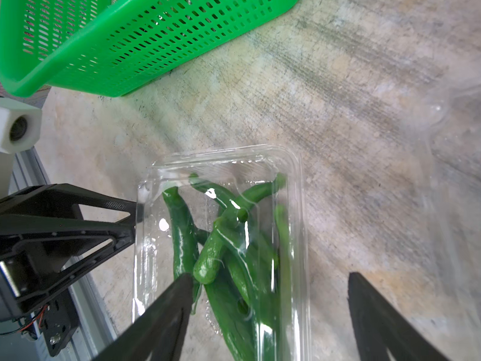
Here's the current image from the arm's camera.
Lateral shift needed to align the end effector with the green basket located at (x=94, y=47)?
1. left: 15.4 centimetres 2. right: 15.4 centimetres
1.
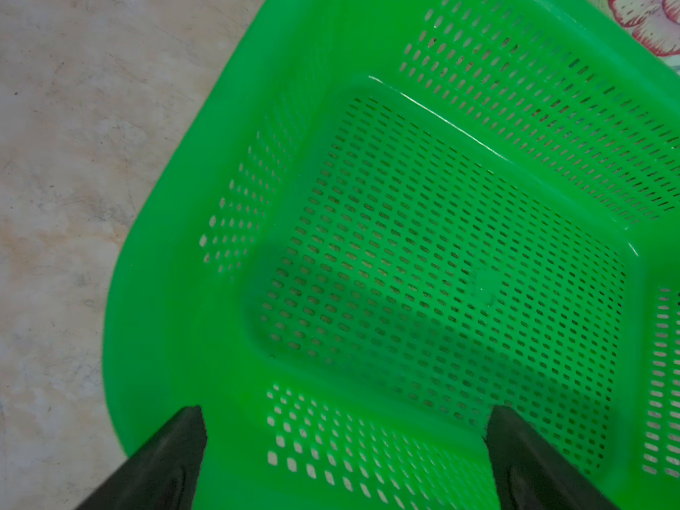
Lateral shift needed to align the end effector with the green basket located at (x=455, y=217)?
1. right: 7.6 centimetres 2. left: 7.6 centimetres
1.
